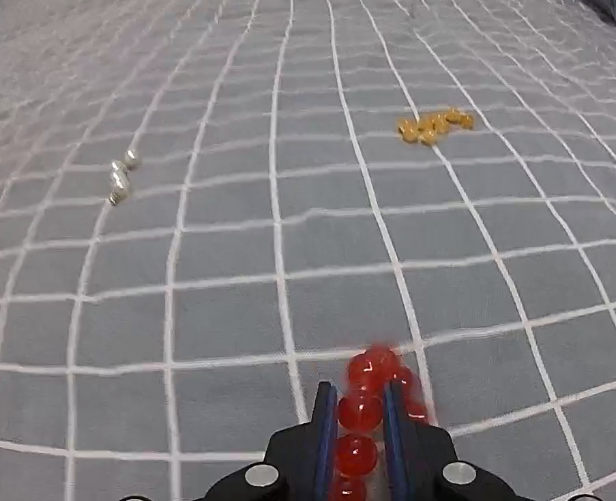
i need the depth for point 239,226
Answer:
20.4 cm
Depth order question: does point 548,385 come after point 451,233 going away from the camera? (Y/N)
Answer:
N
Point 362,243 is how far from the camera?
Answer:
19.1 cm
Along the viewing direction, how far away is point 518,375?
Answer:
14.4 cm
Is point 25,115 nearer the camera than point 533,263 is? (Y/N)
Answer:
N
